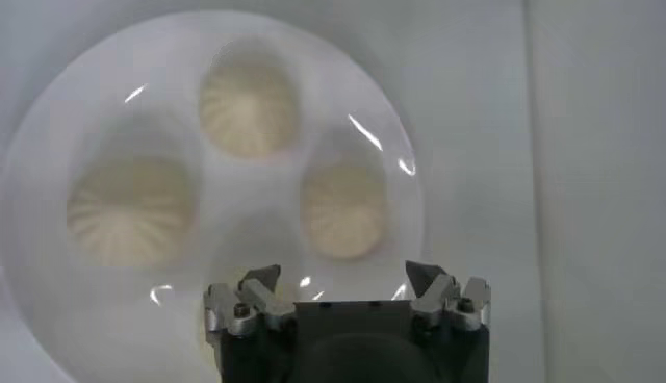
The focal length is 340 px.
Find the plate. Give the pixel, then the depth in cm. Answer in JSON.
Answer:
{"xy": [63, 125], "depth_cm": 24.1}

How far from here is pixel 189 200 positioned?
27.8cm

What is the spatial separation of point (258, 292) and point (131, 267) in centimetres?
15.2

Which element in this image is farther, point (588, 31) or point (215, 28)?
point (588, 31)

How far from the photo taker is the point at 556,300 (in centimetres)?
39.0

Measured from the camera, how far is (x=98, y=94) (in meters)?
0.25

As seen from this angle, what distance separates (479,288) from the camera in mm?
174

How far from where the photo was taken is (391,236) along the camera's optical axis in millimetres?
327

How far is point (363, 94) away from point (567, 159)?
0.815 feet

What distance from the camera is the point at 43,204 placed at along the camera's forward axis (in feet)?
0.77

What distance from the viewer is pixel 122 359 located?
252 mm

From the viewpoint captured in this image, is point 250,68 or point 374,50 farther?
point 374,50

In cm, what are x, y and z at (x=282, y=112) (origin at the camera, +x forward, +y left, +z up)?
(30.0, 4.6, 7.4)

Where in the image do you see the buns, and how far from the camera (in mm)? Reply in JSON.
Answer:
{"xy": [248, 102], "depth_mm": 291}

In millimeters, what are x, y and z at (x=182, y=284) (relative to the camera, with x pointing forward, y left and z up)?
(273, 122, -69)

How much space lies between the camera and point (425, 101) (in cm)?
35.6

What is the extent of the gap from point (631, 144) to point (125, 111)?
429 millimetres

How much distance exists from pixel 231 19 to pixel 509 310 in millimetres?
395

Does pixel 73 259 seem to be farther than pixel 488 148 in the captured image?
No
